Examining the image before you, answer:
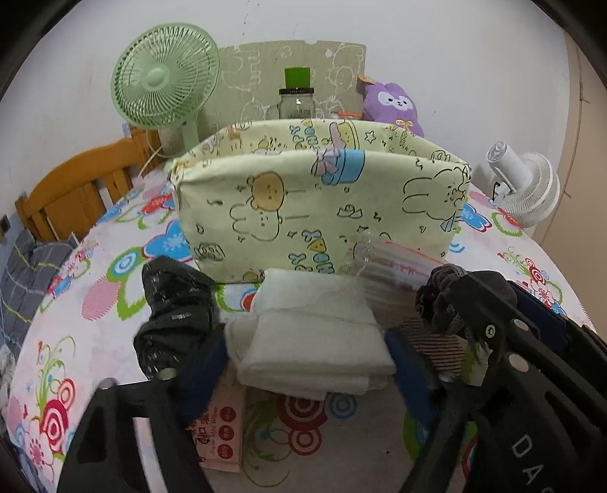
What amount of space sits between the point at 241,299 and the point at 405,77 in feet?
2.195

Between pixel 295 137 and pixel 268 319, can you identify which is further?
pixel 295 137

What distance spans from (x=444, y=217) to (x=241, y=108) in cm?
55.9

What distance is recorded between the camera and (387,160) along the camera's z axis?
0.367ft

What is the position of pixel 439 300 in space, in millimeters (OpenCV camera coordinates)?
(68, 18, 105)

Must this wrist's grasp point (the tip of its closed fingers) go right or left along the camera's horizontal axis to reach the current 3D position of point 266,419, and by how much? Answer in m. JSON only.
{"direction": "left", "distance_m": 0.021}

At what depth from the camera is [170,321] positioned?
0.313 feet

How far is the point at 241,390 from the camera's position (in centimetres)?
10.9

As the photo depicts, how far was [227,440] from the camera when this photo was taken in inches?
3.42

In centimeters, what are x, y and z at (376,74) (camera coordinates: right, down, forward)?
(18.2, -49.0, 43.3)

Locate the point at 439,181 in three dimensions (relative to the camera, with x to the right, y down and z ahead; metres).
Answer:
(0.081, -0.051, 0.119)

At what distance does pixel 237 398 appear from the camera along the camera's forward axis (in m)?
0.105

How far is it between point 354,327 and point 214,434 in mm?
91

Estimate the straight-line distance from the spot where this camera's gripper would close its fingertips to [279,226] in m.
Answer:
0.060

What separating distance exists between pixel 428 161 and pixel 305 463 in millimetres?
177

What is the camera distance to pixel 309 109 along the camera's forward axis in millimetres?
391

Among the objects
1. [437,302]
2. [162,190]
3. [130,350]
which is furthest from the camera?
[162,190]

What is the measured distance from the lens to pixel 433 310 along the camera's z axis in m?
0.109

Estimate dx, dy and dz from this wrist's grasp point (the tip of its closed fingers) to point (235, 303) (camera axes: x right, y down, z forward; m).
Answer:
(-0.051, -0.007, 0.033)

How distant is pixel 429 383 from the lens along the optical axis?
6.7cm

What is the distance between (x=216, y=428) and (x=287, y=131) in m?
0.265

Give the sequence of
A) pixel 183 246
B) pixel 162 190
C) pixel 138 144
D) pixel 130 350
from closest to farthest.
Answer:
pixel 130 350 → pixel 183 246 → pixel 162 190 → pixel 138 144

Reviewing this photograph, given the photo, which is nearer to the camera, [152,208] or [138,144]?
[152,208]

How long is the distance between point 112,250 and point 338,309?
284 millimetres

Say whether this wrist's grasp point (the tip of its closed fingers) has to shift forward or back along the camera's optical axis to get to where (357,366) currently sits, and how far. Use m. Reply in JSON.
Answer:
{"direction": "back", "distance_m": 0.040}

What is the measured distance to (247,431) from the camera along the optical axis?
98 mm

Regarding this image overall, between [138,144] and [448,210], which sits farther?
[138,144]
